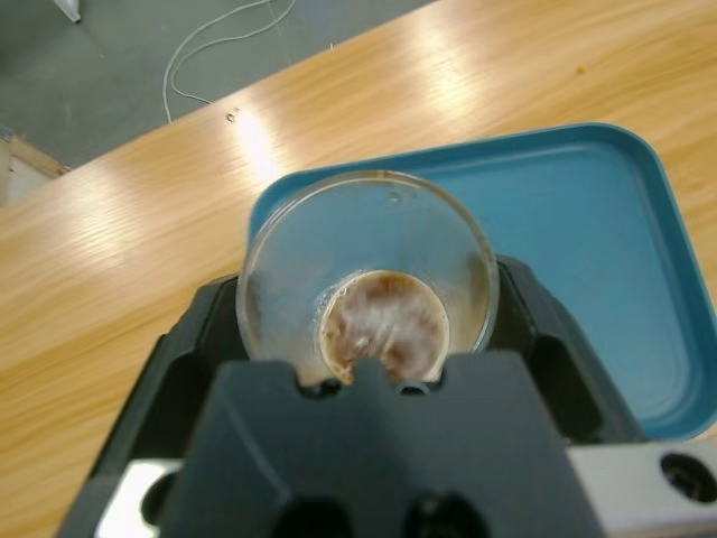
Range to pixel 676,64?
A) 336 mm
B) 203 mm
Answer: B
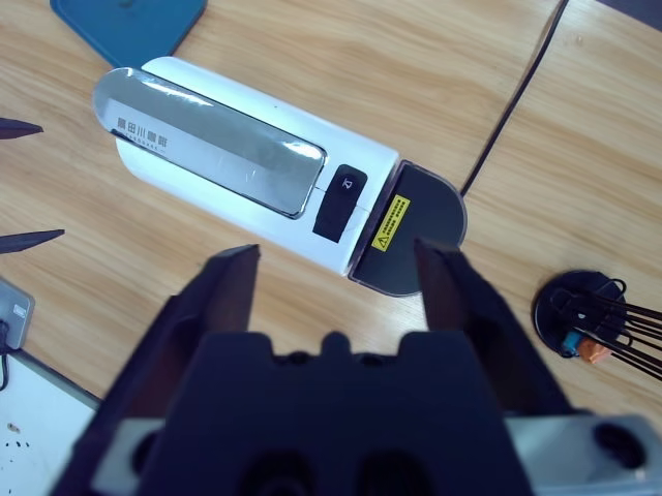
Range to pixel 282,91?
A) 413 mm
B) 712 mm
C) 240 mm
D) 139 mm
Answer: A
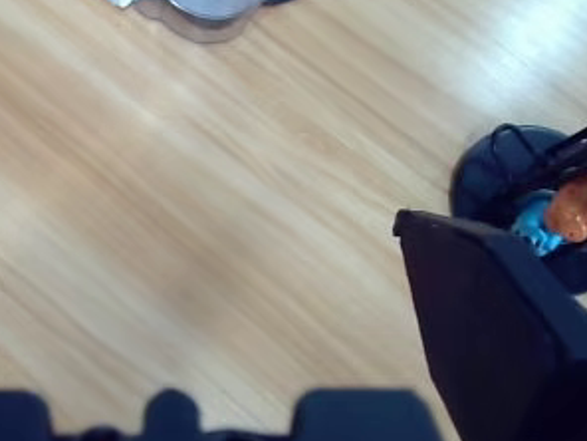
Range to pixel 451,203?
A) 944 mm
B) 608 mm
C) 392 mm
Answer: C
